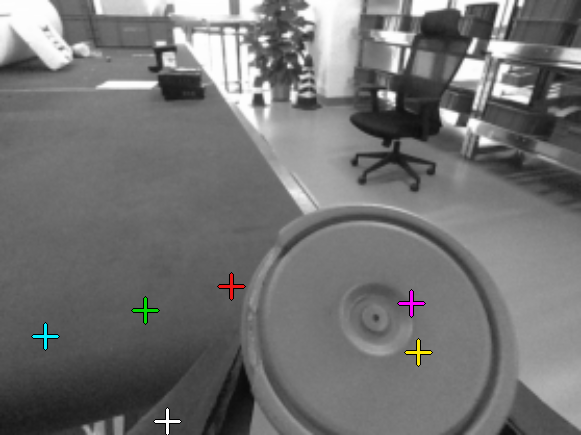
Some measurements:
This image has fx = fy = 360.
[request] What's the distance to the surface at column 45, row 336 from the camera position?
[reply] 14.4 in
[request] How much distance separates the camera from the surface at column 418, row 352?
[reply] 2.6 in
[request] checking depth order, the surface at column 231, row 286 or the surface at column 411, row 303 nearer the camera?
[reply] the surface at column 411, row 303
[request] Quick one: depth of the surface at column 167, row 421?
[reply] 2.4 in
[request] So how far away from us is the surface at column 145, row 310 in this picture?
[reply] 15.8 in
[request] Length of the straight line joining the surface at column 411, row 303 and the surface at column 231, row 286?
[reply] 15.4 in
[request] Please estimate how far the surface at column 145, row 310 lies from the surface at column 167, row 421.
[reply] 14.8 in
